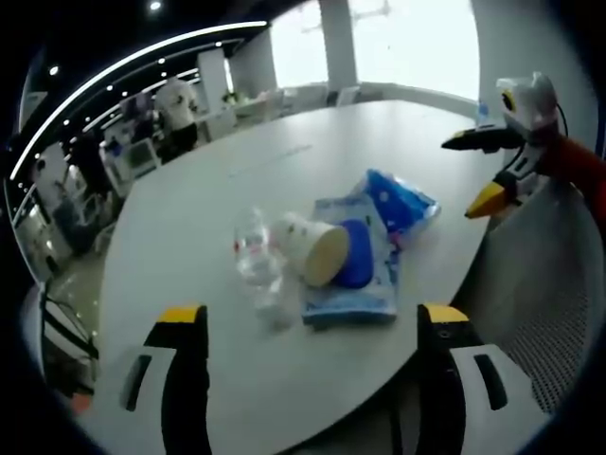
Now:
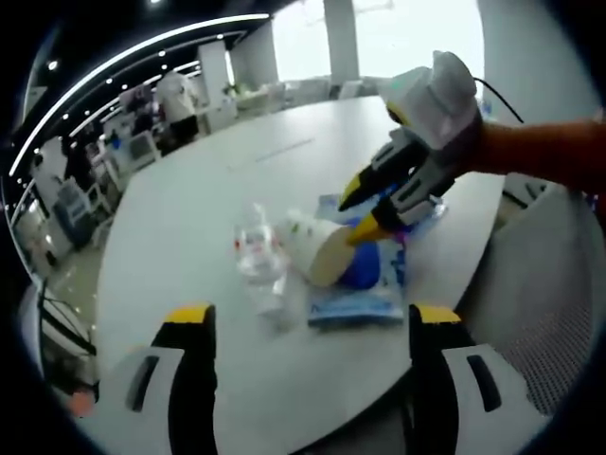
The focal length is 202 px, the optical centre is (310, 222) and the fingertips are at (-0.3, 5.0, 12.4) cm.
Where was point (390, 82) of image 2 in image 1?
[387, 87]
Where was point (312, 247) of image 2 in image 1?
[307, 248]
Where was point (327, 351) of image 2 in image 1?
[322, 348]
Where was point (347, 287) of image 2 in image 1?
[342, 286]
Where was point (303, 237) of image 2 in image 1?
[298, 238]
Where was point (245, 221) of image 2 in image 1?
[244, 224]
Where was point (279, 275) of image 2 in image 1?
[276, 275]
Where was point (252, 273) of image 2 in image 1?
[250, 274]
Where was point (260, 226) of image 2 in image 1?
[258, 228]
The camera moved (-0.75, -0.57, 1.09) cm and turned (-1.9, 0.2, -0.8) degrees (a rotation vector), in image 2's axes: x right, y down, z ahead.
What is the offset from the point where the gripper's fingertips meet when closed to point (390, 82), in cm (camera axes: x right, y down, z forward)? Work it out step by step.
Same point in image 1: (387, 87)
Lens distortion: too large to triangulate
Estimated depth ~ 12.5 cm
Right of the camera ~ 6.4 cm
Down from the camera ~ -11.4 cm
From the fingertips = (right, down, depth) - fingertips = (6.4, -11.4, 12.5) - (-0.3, 5.0, 12.4) = (6.7, -16.4, 0.1) cm
If I closed now, would that point be between the fingertips? no
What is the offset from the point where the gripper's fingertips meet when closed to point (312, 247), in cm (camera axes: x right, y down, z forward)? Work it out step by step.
Same point in image 1: (307, 248)
Lens distortion: small
With the camera's turn undone = (307, 248) rotated by (1.9, -0.2, 0.8) degrees = (306, 241)
Parallax in x = 306 - 312 = -6 px, too small to triangulate
Estimated depth ~ 18.8 cm
Right of the camera = (x - centre x) * depth / focal length = (312 - 310) * 18.8 / 202 = 0.2 cm
Down from the camera = (y - centre y) * depth / focal length = (247 - 222) * 18.8 / 202 = 2.3 cm
From the fingertips = (right, down, depth) - fingertips = (0.2, 2.3, 18.8) - (-0.3, 5.0, 12.4) = (0.5, -2.7, 6.4) cm
If I closed now, would that point be between the fingertips? no
